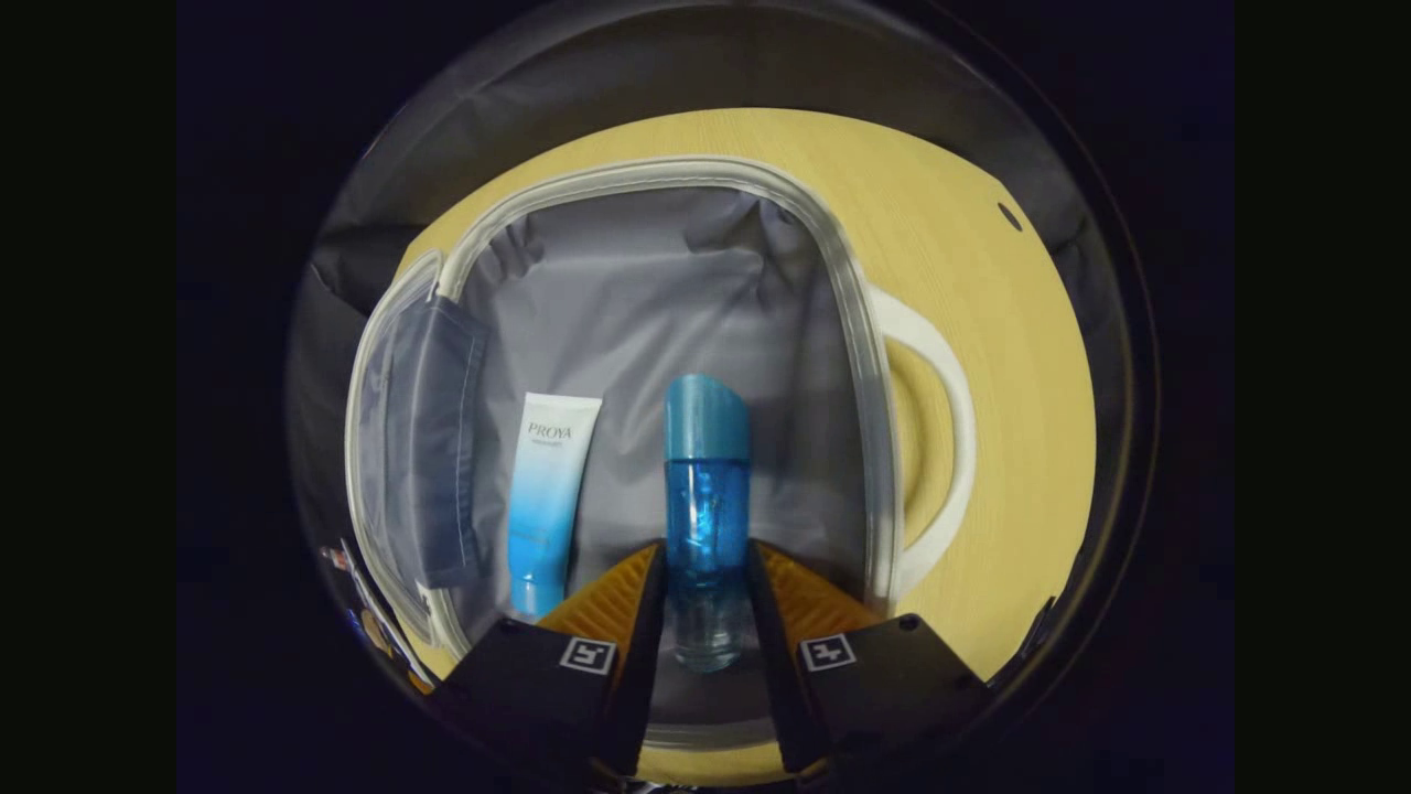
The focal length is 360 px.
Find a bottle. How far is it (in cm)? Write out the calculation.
Location: (706, 518)
Edge pixels: (667, 524), (748, 522)
Size in the image = sqrt((748 - 667)^2 + (524 - 522)^2) = 81 px
Actual size ≈ 3.4 cm
Distance from the camera = focal length * actual size / size in the image = 360 * 3.4 / 81 = 15.1 cm
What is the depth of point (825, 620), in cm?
8.9
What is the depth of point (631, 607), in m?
0.10
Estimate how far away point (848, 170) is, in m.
0.21
